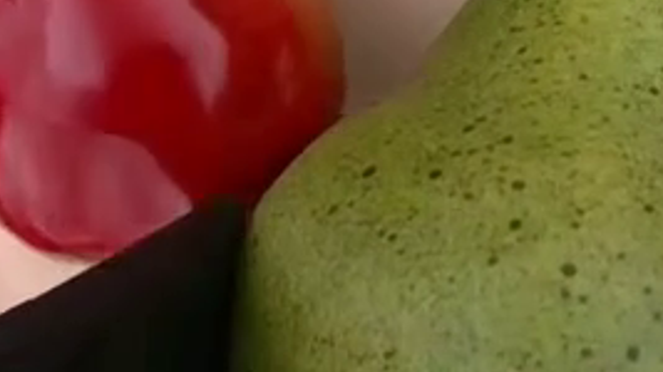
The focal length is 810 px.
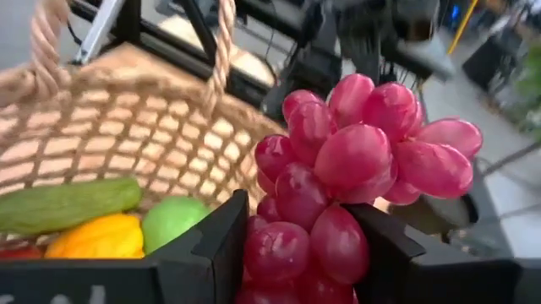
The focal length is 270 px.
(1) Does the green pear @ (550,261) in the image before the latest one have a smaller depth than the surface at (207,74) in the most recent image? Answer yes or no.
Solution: yes
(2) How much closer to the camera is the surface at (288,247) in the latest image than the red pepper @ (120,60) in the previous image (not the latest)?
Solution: 43 mm
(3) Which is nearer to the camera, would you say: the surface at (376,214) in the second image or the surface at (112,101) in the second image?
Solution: the surface at (376,214) in the second image
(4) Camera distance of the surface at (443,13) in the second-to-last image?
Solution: 141 mm
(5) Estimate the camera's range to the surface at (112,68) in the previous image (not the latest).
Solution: 117 mm
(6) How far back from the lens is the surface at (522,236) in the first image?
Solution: 75 mm
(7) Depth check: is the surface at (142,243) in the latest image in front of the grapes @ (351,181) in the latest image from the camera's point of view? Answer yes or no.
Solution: no
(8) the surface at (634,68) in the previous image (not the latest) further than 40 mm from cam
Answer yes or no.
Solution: yes
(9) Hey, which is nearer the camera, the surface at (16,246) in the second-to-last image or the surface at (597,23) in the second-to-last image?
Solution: the surface at (597,23) in the second-to-last image
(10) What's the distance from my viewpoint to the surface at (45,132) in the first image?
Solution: 122 mm
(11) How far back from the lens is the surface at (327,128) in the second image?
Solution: 87 mm
